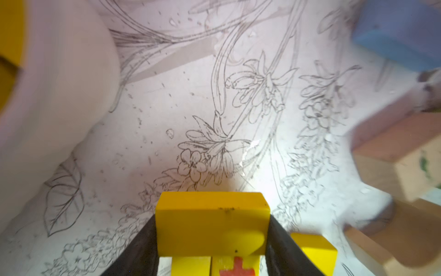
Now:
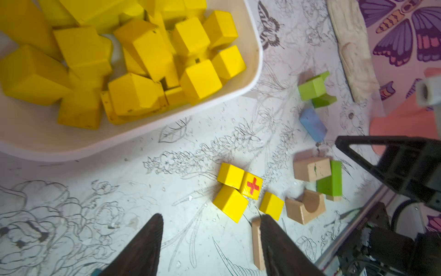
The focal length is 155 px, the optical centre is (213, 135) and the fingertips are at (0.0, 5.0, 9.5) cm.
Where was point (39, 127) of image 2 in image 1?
out of view
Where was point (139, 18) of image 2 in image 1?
out of view
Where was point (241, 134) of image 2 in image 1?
[198, 152]
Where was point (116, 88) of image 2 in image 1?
out of view
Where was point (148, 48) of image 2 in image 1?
out of view
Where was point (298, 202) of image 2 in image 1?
[378, 248]
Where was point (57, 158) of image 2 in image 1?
out of view
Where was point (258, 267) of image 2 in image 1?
out of view
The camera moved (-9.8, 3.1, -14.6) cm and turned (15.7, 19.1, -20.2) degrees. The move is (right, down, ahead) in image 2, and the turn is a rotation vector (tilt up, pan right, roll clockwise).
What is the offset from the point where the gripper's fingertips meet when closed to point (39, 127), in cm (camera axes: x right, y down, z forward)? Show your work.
Same point in image 1: out of view, so can't triangulate
Depth by eye ≈ 13.4 cm
Right of the camera = (x - centre x) * depth / focal length = (39 - 213) * 13.4 / 155 = -15.0 cm
Down from the camera = (y - centre y) * depth / focal length = (127 - 135) * 13.4 / 155 = -0.7 cm
From the fingertips = (right, down, depth) - fingertips = (-15.0, -0.7, 13.4) - (0.0, 5.0, 9.5) = (-15.0, -5.7, 3.9) cm
Between the fingers? no
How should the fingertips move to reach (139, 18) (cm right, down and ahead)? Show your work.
Same point in image 1: out of view, so can't triangulate
Depth by eye ≈ 16.6 cm
Right of the camera ≈ -7.8 cm
Down from the camera ≈ -11.8 cm
From the fingertips = (right, down, depth) - fingertips = (-7.8, -11.8, 16.6) - (0.0, 5.0, 9.5) = (-7.8, -16.8, 7.1) cm
Between the fingers? no
